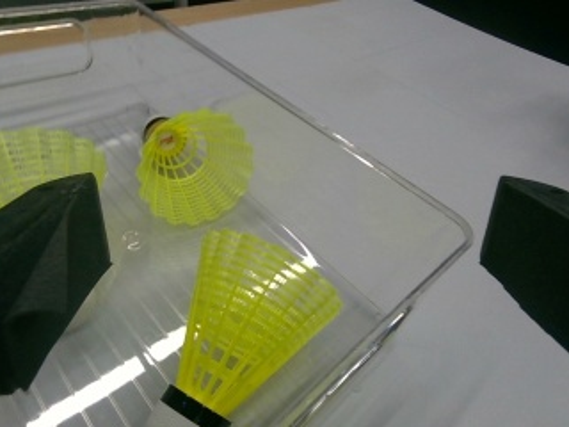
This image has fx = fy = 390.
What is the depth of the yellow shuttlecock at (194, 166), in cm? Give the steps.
Physical size ≈ 6.3 cm
Opposite edges: (194, 112), (194, 223)
Size in the image = 223 − 112 = 111 px
Depth = focal length × physical size ÷ size in the image = 390 × 6.3 ÷ 111 = 22.1 cm
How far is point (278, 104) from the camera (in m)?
0.188
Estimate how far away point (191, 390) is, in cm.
13.4
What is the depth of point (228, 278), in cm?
14.4
